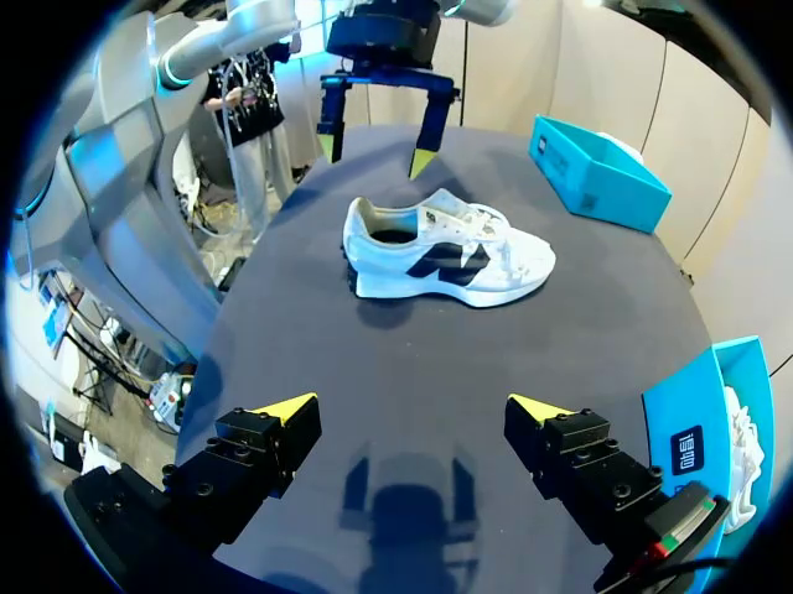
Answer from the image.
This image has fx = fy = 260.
### Could you tell me the width of the shoe at (455, 248) in m?
0.125 m.

